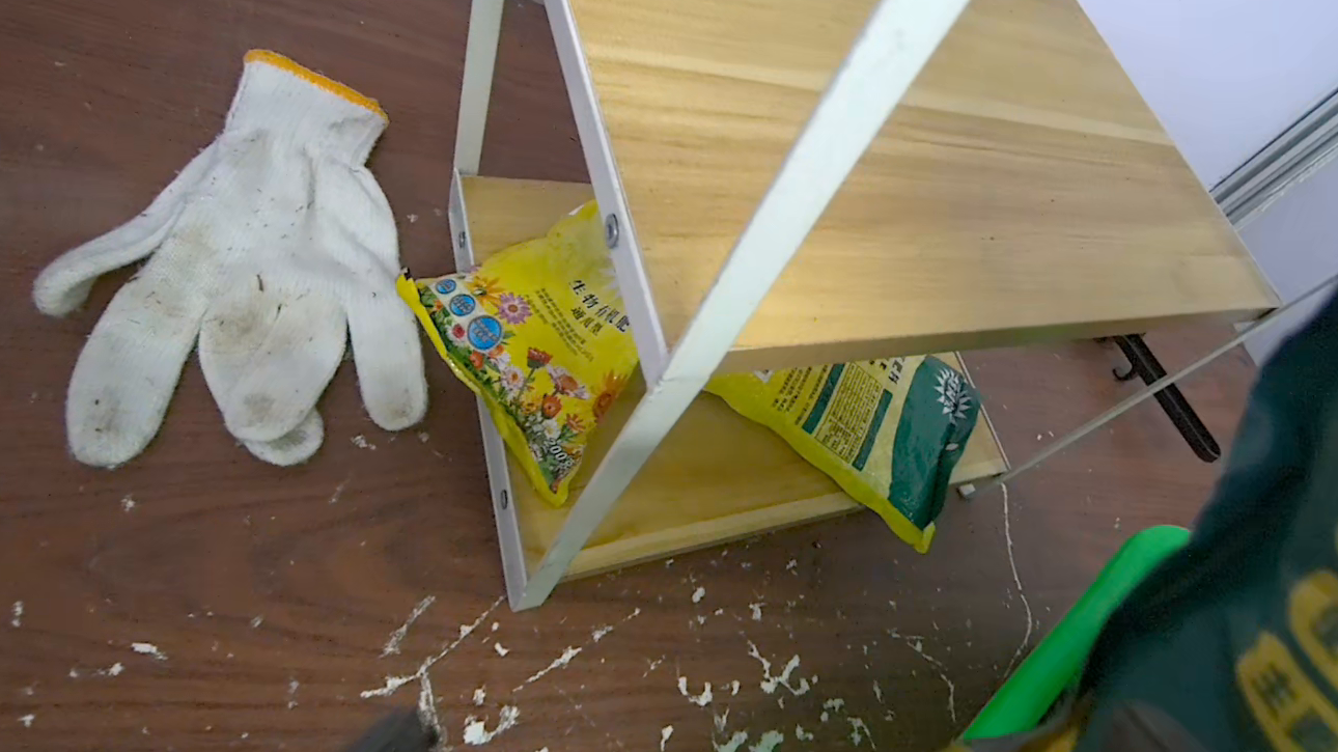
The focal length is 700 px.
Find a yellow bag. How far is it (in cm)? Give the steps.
Pixel: (530, 325)
Opposite edges: (499, 252), (582, 457)
Size in the image = sqrt((582 - 499)^2 + (457 - 252)^2) = 221 px
True size ≈ 9.6 cm
Distance from the camera = focal length * true size / size in the image = 700 * 9.6 / 221 = 30.4 cm
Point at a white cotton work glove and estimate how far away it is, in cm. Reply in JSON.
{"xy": [267, 234], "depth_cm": 31.3}
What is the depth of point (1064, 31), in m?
0.342
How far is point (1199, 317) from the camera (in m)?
0.266
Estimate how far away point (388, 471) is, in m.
0.306
